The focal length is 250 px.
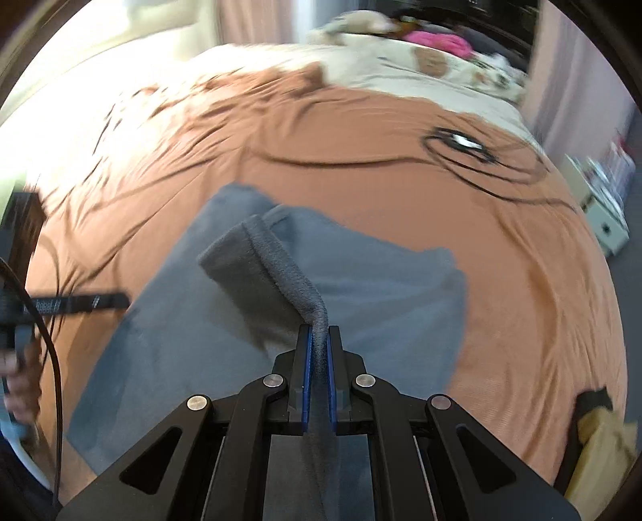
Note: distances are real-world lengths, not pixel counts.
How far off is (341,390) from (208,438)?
4.7cm

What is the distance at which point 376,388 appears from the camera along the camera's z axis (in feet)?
0.256

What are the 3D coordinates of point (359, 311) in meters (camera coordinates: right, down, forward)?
(0.032, 0.032, 0.188)

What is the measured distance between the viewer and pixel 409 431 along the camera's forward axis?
57mm

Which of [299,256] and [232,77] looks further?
[232,77]

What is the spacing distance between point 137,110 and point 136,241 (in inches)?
25.56

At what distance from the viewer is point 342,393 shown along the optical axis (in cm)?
7.9

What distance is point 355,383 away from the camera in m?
0.081

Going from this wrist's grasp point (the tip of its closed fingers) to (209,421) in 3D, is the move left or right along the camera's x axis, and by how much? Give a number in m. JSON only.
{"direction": "left", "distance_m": 0.035}

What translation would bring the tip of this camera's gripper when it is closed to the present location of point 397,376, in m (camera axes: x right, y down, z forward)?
(0.055, 0.039, 0.031)

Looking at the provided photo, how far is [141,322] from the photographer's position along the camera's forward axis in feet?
0.618

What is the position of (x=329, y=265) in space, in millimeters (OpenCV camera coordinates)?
(11, -2, 213)

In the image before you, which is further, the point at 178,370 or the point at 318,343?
the point at 178,370

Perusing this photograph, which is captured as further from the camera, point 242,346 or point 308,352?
point 242,346

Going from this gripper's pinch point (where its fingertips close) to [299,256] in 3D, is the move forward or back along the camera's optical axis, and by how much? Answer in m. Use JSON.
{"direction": "forward", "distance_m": 0.091}

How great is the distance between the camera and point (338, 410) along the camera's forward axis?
0.072 metres

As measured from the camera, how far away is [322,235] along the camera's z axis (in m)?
0.234

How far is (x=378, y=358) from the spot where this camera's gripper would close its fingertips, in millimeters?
63

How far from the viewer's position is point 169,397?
15.7cm

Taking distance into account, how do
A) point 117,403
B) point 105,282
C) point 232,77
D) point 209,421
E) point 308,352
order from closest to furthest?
point 209,421
point 308,352
point 117,403
point 105,282
point 232,77

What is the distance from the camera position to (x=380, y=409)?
68mm

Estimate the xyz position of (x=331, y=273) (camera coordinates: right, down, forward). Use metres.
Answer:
(0.012, 0.004, 0.208)

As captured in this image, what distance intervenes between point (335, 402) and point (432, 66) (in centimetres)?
150.8

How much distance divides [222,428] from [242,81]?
90.4 cm

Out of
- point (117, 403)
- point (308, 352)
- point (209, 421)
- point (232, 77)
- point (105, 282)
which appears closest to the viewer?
point (209, 421)

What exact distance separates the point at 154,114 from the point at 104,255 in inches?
23.37

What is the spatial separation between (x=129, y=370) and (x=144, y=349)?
25 millimetres
